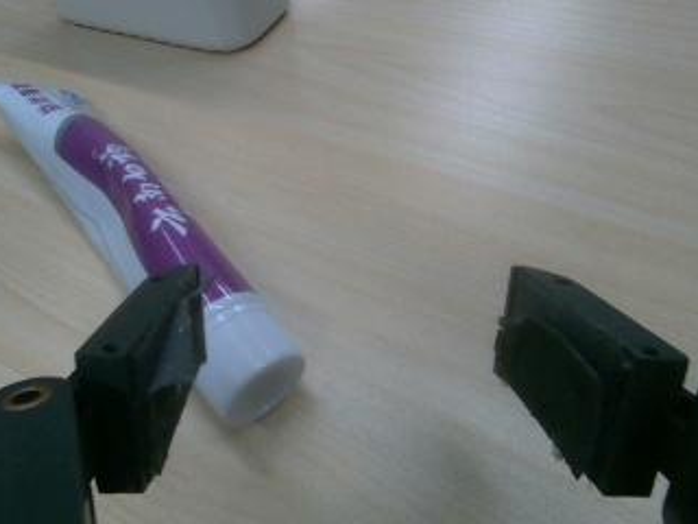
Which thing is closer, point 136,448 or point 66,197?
point 136,448

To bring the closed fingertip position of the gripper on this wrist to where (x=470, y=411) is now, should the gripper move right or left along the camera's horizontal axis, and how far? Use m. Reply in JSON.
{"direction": "right", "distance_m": 0.035}

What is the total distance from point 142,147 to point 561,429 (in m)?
0.195

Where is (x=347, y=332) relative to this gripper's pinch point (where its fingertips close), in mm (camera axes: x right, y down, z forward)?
(0, 16, 39)

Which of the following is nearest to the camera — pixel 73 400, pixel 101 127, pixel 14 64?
pixel 73 400

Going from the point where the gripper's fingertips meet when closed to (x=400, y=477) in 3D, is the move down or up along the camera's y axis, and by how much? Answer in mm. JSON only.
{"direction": "down", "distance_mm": 51}

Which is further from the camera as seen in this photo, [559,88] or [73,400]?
[559,88]

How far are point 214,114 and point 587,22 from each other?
197 mm

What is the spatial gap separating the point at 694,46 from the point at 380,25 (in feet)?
0.495

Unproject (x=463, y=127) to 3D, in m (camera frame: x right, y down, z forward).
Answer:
(0.049, -0.058, 0.209)

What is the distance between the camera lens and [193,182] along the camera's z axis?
192mm

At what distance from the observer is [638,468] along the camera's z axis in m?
0.071

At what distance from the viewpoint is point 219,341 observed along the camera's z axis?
0.377 ft

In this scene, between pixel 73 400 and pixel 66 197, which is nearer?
pixel 73 400

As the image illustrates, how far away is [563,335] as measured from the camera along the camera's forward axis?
0.080m

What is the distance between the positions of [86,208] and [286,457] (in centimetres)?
11.2

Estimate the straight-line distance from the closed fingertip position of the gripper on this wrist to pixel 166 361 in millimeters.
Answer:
49

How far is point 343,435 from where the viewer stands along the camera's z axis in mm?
133

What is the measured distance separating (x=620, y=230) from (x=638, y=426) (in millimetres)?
125

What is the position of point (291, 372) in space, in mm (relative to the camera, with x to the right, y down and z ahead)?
(-15, 29, 125)

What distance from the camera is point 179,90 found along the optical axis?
0.230 meters

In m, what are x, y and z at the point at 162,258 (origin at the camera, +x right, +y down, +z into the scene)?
(-0.053, -0.001, 0.131)

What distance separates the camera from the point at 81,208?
0.164 meters

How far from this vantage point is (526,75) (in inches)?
9.03

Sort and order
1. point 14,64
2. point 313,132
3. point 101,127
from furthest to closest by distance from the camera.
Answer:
point 14,64 → point 313,132 → point 101,127

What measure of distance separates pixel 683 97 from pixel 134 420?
9.89 inches

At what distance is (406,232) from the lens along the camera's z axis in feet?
0.576
